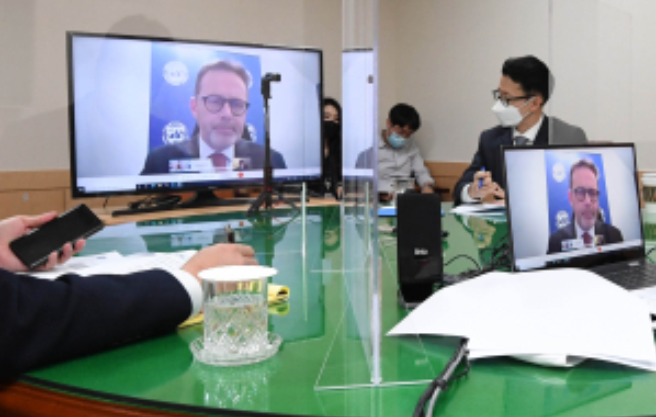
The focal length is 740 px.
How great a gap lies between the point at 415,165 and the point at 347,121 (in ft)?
15.2

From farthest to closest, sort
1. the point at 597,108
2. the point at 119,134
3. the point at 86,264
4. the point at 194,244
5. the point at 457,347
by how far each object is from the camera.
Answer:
1. the point at 597,108
2. the point at 119,134
3. the point at 194,244
4. the point at 86,264
5. the point at 457,347

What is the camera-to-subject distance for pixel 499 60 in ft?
17.3

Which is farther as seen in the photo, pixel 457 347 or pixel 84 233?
pixel 84 233

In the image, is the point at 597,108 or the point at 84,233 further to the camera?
the point at 597,108

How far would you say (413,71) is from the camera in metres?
6.27

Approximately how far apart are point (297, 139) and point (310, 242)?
0.55 m

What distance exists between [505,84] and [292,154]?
1.31 metres

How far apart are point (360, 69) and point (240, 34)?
15.1 feet

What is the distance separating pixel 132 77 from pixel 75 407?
1637 millimetres

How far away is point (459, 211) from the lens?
2.57 m

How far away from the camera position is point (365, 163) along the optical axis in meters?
1.02

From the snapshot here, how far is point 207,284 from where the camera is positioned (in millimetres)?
955

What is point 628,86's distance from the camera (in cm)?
324

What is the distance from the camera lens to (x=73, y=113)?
92.3 inches

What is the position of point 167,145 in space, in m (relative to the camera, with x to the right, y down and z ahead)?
(-0.47, -0.19, 2.36)

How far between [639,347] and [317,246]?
45.5 inches

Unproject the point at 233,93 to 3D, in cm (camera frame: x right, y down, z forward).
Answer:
(-27, -35, 235)

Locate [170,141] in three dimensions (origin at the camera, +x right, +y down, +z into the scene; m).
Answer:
(-0.46, -0.20, 2.36)

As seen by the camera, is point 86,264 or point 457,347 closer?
point 457,347

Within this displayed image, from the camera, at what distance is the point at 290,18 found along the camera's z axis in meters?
4.53

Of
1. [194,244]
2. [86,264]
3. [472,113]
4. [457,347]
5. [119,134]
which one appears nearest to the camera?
[457,347]

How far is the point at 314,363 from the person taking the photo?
0.93 m
